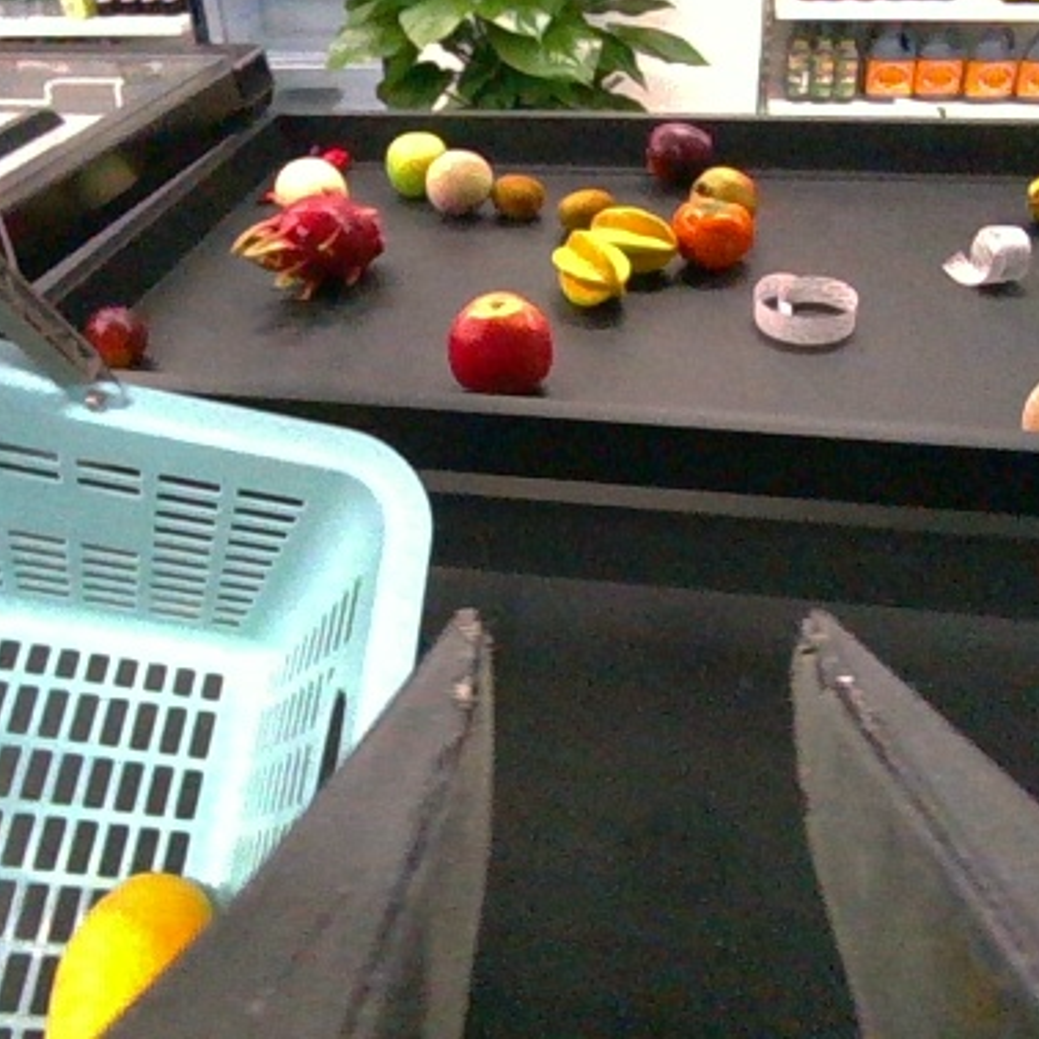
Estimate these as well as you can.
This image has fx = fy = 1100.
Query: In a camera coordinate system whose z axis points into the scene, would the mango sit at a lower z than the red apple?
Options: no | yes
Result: yes
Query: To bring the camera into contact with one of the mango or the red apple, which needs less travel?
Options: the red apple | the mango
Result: the mango
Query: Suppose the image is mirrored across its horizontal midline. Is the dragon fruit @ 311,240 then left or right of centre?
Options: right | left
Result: left
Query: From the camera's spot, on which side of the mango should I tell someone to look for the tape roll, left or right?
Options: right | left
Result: right
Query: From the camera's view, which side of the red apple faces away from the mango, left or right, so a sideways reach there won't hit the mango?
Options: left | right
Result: right
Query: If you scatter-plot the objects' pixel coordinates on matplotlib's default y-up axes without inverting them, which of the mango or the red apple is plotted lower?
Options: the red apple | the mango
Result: the red apple
